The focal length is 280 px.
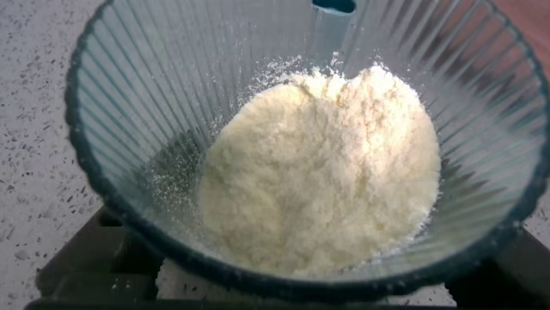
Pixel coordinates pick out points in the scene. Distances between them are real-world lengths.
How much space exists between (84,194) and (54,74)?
0.327 ft

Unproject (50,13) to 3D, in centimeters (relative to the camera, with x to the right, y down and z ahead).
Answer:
(-17.6, -11.2, 22.0)

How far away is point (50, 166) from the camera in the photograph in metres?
0.156

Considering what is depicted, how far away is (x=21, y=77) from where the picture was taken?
0.188 metres

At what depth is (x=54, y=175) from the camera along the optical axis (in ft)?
0.503

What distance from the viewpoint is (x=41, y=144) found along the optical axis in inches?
6.40

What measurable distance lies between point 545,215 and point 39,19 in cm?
36.2

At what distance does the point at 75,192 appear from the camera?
149 millimetres

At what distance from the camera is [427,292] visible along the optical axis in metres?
0.127

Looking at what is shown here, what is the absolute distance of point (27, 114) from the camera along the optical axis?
173 mm

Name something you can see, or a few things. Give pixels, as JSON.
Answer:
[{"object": "cup", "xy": [128, 128]}]

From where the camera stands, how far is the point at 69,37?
0.680 feet

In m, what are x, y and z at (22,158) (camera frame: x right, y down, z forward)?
(-0.142, 0.002, 0.158)
